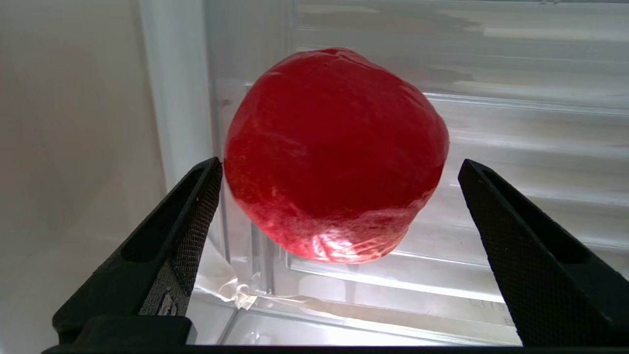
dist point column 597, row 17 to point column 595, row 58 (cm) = 1.8
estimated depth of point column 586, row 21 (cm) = 14.1
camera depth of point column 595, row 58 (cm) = 14.6
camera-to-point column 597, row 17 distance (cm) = 14.0
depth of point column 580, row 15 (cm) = 14.0
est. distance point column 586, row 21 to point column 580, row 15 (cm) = 0.4
